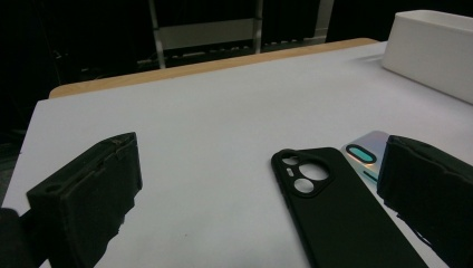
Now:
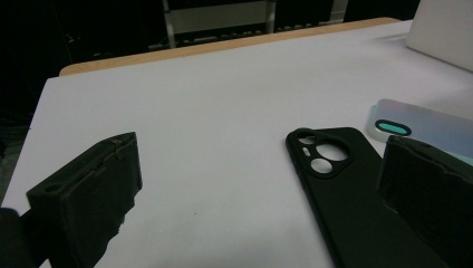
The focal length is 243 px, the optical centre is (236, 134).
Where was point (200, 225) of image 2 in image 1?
[190, 246]
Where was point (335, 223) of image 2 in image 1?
[316, 241]
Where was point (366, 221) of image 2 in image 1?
[345, 238]
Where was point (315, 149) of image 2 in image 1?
[298, 169]
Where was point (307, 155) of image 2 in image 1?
[290, 175]
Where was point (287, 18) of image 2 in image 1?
[273, 34]
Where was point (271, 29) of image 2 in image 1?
[258, 46]
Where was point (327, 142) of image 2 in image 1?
[309, 162]
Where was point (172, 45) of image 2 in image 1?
[161, 61]
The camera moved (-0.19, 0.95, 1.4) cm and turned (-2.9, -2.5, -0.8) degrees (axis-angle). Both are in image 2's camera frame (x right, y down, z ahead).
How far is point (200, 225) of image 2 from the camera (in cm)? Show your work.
Match in image 1: (190, 246)
Lens distortion: small
With the camera's turn undone = (190, 246) rotated by (2.9, 2.5, 0.8) degrees = (200, 230)
Shift in y = 230 - 225 = 5 px, too small to triangulate
Estimated depth ≈ 17.5 cm
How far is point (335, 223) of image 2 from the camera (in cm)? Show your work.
Match in image 1: (316, 241)
Lens distortion: small
With the camera's turn undone = (316, 241) rotated by (2.9, 2.5, 0.8) degrees = (325, 229)
Shift in x = 325 - 335 = -10 px
Pixels from centre = 325 - 236 = 89 px
Depth = (focal length × move right - pixels from centre × move ahead) / shift = (243 × (-0.19) - 89 × 1.4) / (-10) = (-46.17 - 124.6) / (-10) = -170.77 / (-10) = 17.1 cm
